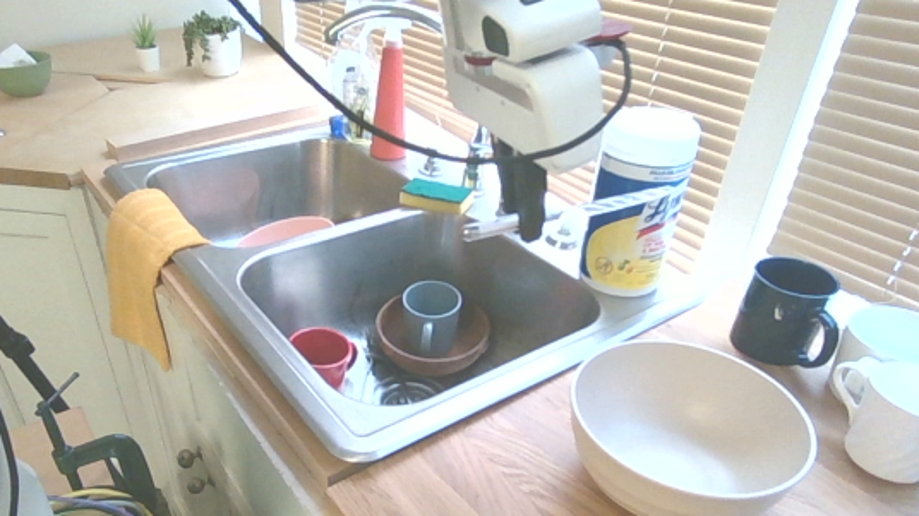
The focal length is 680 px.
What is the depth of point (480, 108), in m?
0.56
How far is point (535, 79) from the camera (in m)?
0.44
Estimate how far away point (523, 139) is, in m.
0.50
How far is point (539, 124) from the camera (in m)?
0.47
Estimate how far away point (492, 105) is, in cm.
53.0
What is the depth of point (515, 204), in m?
0.58
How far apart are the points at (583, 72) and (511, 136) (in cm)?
8.6
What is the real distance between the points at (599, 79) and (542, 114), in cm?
4.2
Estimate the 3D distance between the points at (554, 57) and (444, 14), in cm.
9.6
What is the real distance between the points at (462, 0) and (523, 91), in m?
0.07
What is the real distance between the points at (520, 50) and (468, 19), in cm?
5.8
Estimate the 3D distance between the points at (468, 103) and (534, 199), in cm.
10.0
